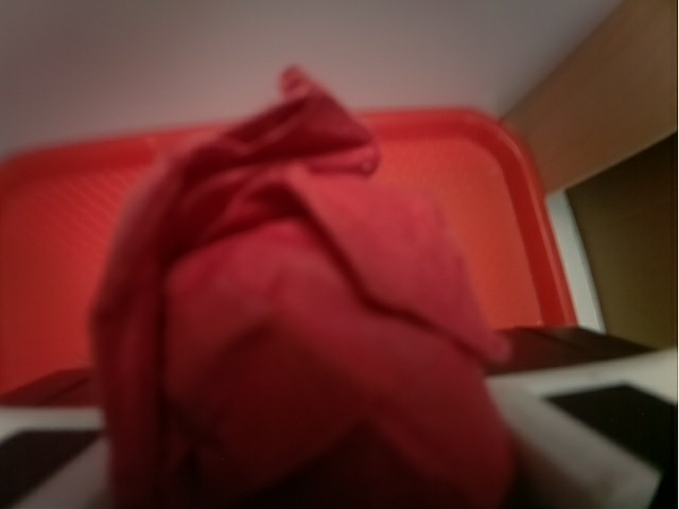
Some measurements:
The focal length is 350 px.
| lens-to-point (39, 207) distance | 22.3cm |
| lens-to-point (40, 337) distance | 21.0cm |
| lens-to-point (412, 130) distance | 25.7cm |
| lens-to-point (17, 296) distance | 21.3cm |
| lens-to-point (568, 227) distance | 26.3cm |
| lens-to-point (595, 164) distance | 19.7cm |
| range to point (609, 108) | 17.8cm |
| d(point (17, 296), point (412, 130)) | 29.5cm |
